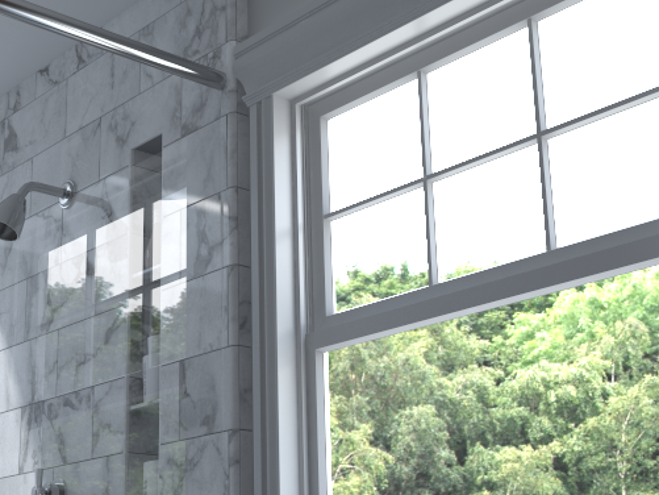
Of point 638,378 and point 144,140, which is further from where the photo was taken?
point 638,378

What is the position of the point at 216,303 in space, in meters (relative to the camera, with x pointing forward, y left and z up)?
(5.95, 0.58, -0.29)

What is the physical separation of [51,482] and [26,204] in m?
1.67

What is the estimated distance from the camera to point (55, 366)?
561cm

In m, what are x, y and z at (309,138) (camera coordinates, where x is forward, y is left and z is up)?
(2.35, 0.04, 0.22)

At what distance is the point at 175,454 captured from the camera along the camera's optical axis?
5364mm

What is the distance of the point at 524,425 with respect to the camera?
46.3 feet

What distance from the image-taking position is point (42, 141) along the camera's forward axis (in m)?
6.44

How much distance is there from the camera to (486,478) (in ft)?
45.9

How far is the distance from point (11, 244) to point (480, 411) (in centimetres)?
923

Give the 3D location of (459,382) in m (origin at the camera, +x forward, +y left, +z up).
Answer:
(14.59, -1.63, -1.69)

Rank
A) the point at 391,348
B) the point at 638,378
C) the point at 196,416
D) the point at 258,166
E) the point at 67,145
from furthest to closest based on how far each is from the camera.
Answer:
the point at 391,348
the point at 638,378
the point at 67,145
the point at 196,416
the point at 258,166

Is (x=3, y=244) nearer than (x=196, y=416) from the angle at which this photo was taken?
No

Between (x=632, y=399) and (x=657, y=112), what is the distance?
10949 millimetres

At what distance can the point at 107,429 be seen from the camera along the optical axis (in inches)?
213

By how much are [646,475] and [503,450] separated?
169 centimetres

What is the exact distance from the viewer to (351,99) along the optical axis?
7.48 feet

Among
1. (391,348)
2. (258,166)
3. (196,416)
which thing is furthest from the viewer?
(391,348)

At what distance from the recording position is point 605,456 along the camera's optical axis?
13.7m

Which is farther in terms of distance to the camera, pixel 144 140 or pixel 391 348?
pixel 391 348

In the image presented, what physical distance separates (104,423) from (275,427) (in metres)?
3.47

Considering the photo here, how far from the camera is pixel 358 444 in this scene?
47.7ft

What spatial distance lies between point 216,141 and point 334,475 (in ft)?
28.3
